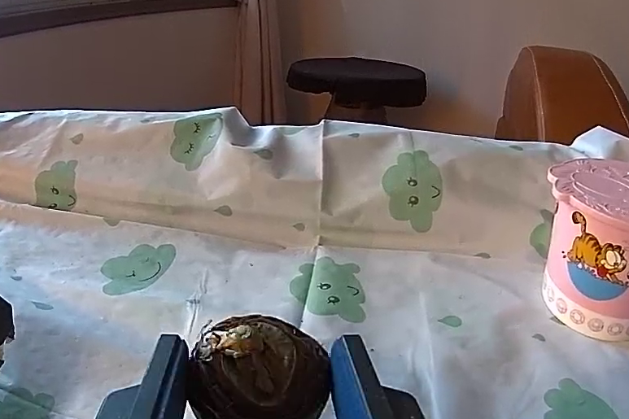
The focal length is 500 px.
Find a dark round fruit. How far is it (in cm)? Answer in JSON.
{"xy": [256, 379], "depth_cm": 10.9}
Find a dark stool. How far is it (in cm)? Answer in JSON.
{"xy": [360, 85], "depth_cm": 188.6}
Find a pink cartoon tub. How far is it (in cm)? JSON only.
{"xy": [622, 225], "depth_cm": 20.6}
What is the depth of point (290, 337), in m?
0.117
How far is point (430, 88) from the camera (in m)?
2.246
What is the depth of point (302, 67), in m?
2.045
